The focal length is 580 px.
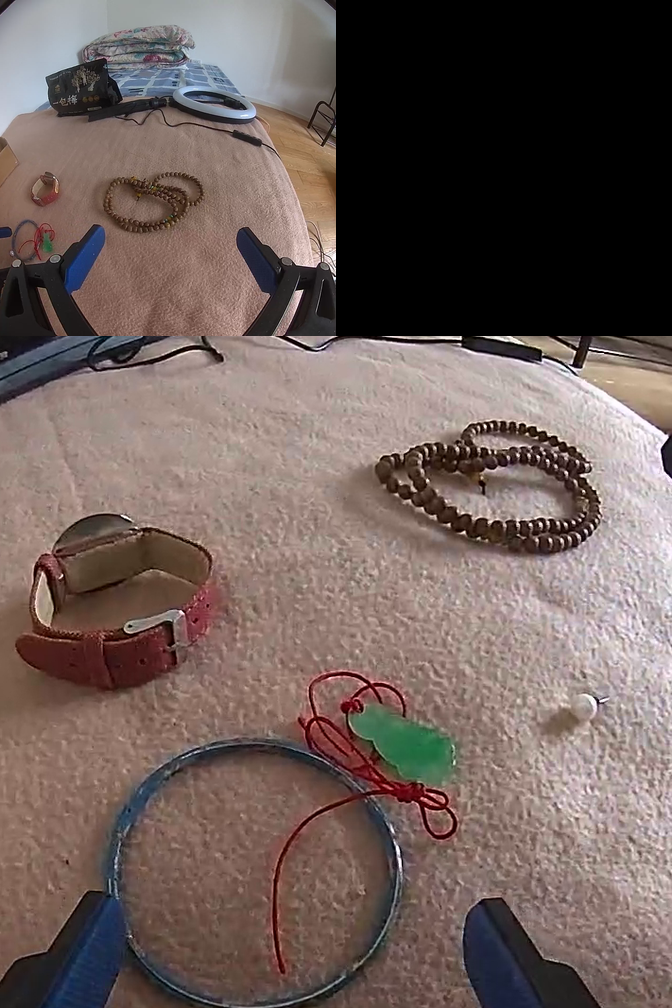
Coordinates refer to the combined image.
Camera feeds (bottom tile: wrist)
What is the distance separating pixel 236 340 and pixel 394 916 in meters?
0.383

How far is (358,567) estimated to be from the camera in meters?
0.202

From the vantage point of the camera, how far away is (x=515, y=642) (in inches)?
7.41

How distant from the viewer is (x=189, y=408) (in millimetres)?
280

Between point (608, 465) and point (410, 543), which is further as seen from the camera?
point (608, 465)

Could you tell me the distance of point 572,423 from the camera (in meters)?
0.331

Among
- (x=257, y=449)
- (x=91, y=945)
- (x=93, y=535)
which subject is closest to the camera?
(x=91, y=945)

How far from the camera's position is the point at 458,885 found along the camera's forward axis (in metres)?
0.133

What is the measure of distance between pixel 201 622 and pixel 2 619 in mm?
70

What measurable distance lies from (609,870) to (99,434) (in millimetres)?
283

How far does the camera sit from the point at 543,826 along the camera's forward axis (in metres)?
0.147

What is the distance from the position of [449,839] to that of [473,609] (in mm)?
86

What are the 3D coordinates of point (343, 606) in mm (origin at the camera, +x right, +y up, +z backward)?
(3, 21, -189)

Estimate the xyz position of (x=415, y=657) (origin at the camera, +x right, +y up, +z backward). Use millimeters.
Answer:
(24, 5, -178)

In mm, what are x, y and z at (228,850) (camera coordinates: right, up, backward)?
(-25, -42, -132)

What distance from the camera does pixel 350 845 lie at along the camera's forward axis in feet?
0.447

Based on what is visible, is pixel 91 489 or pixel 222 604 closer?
pixel 222 604

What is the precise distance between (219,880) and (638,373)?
7.196 feet

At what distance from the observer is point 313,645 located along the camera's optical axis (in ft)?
0.577

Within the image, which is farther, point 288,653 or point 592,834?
point 288,653

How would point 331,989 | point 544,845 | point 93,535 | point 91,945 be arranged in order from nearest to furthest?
point 91,945 → point 331,989 → point 544,845 → point 93,535

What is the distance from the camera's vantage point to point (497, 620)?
0.638 feet

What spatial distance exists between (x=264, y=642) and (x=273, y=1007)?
4.12 inches
